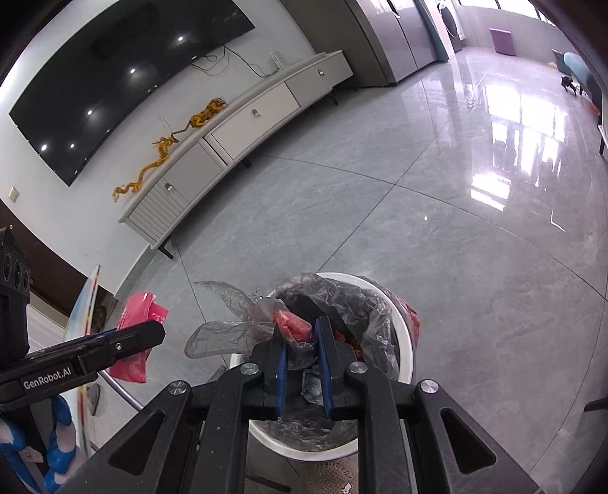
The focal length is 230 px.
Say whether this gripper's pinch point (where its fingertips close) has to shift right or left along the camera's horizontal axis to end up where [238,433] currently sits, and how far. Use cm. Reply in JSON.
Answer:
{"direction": "left", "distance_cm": 1.8}

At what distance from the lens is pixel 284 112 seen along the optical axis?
1.207 m

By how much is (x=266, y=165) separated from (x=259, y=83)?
69.1cm

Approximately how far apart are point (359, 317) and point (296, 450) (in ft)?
0.567

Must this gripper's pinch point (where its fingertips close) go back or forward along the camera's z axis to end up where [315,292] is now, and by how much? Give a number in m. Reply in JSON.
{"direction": "forward", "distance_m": 0.155}

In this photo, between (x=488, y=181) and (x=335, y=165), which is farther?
(x=335, y=165)

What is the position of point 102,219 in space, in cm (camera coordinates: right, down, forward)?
(-127.2, -29.4, 108.7)

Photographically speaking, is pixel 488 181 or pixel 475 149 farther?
pixel 475 149

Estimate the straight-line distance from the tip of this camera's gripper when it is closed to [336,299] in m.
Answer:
0.145

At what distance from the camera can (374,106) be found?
1.129 meters

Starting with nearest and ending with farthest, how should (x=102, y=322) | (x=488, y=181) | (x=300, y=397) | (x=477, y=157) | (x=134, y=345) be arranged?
1. (x=134, y=345)
2. (x=300, y=397)
3. (x=488, y=181)
4. (x=477, y=157)
5. (x=102, y=322)

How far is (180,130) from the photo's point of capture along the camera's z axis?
3.583 ft

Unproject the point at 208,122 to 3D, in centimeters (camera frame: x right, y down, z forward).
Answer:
(-52.1, -80.9, 107.4)

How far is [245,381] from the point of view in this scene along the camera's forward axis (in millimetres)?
72

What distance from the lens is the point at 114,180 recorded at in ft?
3.395

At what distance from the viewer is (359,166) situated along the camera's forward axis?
856 mm

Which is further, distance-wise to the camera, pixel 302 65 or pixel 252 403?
pixel 302 65

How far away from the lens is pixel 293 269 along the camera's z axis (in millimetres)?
724

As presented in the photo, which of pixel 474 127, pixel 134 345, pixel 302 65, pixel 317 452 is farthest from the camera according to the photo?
pixel 302 65

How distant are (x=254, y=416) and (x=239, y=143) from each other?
4.492ft

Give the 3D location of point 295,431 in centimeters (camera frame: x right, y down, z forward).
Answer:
(-0.5, 19.1, 21.8)

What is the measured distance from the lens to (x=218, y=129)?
1059 mm

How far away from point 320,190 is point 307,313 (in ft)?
2.169

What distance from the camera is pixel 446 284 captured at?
0.468 meters

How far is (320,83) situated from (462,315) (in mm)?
1552

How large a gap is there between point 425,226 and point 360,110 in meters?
1.033

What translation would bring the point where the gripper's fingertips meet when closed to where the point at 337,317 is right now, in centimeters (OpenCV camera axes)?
(4.3, 2.6, 14.2)
